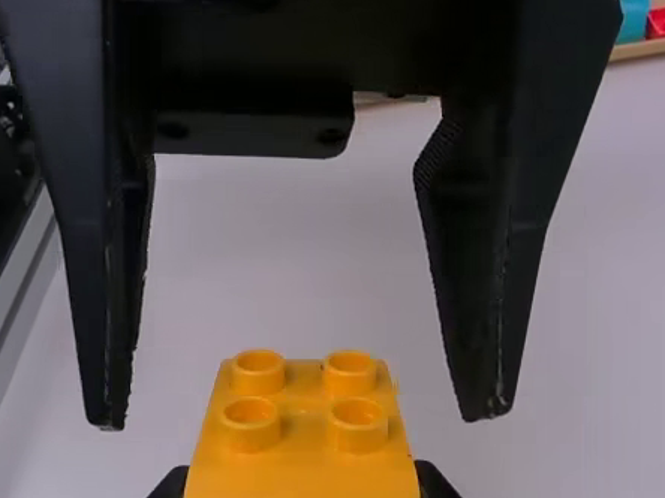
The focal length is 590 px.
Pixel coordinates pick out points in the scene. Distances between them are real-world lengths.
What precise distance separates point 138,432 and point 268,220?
6.30 inches

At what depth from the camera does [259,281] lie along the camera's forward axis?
360 mm

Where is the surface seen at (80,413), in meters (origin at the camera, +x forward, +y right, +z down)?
(0.319, -0.143, 0.093)

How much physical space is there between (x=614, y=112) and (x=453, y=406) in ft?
0.776

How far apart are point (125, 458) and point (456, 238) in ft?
0.787

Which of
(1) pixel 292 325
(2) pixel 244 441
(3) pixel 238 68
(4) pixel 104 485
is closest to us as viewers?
(2) pixel 244 441

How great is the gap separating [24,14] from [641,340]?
0.950 ft

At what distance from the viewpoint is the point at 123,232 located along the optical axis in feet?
0.325

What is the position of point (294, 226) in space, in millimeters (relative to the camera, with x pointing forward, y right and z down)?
(386, -26, -14)

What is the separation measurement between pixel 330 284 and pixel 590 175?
17.0 cm

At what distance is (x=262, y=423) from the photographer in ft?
0.273

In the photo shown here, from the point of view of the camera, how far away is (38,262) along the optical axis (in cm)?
39.0

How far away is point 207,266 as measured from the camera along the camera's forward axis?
377mm

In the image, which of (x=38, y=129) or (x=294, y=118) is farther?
(x=294, y=118)

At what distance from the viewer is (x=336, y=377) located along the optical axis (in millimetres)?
99

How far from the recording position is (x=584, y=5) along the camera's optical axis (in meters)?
0.106

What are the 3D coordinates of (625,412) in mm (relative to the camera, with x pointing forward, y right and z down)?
(265, 131, 73)

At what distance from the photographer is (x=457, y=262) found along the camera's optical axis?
128mm

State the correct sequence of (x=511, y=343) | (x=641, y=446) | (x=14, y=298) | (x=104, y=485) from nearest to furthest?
1. (x=511, y=343)
2. (x=641, y=446)
3. (x=104, y=485)
4. (x=14, y=298)

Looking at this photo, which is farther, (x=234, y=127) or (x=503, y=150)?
(x=234, y=127)

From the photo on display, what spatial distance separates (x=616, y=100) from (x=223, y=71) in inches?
13.81

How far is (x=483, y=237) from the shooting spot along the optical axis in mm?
118

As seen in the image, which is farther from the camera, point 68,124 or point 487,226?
point 487,226
